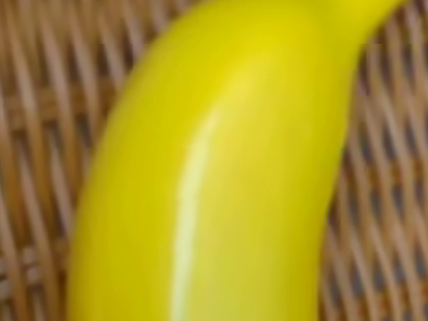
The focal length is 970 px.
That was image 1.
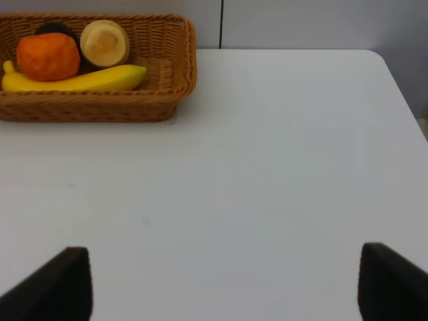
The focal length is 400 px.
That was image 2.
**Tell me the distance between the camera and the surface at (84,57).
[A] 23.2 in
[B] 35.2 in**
A

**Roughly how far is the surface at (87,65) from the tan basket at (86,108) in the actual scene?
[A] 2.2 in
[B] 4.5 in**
B

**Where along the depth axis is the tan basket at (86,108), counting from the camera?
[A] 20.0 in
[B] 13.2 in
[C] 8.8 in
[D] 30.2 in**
A

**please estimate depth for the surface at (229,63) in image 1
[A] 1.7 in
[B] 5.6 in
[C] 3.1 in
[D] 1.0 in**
B

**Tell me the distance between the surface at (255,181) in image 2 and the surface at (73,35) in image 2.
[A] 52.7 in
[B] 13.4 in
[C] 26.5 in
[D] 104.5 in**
B

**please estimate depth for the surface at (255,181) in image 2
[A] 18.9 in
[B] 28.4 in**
A

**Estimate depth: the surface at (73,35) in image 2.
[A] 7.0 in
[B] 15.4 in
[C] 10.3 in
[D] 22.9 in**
D

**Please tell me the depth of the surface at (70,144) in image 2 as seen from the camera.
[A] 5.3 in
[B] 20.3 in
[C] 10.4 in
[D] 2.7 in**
B

